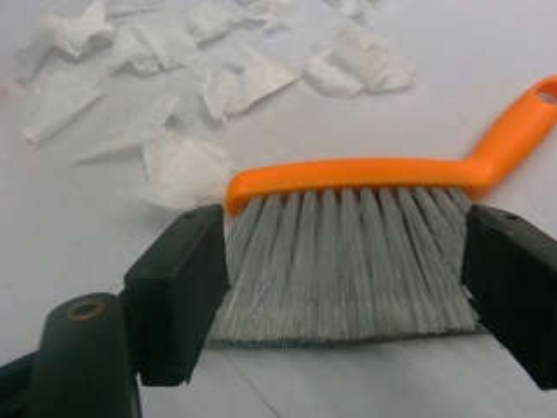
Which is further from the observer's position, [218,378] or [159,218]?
[159,218]

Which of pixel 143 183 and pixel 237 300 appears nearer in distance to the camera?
pixel 237 300

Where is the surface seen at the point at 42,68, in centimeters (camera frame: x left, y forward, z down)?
(14.4, 24.3, -8.6)

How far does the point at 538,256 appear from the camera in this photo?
69 millimetres

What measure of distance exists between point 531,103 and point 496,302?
159 millimetres

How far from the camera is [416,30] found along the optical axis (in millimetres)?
253

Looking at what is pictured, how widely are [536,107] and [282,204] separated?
14.5 cm

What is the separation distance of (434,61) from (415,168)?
0.362ft

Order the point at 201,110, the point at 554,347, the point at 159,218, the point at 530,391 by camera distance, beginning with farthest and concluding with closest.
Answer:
the point at 201,110, the point at 159,218, the point at 530,391, the point at 554,347

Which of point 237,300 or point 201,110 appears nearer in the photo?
point 237,300

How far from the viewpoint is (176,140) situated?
199mm

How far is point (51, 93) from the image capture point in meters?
0.230

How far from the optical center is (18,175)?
0.646 feet

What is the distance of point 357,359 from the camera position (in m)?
0.137

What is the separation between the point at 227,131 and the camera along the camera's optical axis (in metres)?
0.207

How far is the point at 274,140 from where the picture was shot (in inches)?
7.97

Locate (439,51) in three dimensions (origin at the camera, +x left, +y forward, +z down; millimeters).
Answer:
(-106, 240, -104)

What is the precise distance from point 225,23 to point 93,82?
3.63 inches

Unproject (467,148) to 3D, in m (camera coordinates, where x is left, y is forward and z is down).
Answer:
(-0.101, 0.194, -0.032)

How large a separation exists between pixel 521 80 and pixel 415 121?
0.081 m

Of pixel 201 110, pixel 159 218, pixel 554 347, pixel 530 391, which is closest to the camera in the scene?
pixel 554 347

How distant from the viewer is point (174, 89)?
0.227 metres

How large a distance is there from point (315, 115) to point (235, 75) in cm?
5.6
